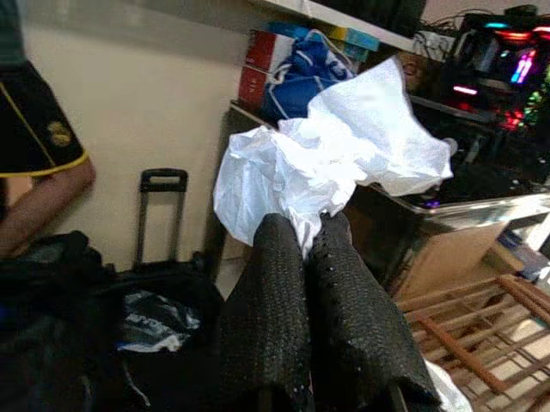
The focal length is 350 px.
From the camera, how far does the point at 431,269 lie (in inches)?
30.44

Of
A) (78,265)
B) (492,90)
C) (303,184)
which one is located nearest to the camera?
(303,184)

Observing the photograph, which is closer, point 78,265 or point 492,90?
point 78,265

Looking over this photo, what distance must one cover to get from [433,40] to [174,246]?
1097 mm

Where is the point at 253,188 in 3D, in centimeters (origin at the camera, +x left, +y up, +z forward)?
(0.6, 0.4, 10.8)

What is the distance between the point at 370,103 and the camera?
0.363 ft

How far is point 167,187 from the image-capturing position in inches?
41.43

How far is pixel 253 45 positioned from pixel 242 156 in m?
1.003

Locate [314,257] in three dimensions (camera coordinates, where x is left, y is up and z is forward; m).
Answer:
(-0.009, -0.013, 0.077)

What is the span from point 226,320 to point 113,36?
99.1cm

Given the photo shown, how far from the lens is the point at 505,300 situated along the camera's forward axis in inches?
32.40

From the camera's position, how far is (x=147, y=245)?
44.89 inches

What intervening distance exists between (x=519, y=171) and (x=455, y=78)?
360mm

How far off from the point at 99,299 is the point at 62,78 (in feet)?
1.808

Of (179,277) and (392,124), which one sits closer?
(392,124)

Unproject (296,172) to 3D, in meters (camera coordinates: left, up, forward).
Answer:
(-0.007, 0.008, 0.099)

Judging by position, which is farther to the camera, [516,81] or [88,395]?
[516,81]

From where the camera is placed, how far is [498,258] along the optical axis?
39.17 inches

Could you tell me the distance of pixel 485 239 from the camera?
913mm

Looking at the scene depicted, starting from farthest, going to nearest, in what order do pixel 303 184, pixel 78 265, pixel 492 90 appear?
pixel 492 90 → pixel 78 265 → pixel 303 184

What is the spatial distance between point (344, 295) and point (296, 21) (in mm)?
1109

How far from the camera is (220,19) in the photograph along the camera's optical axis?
3.174 ft

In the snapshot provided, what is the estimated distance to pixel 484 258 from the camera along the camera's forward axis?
1.012m
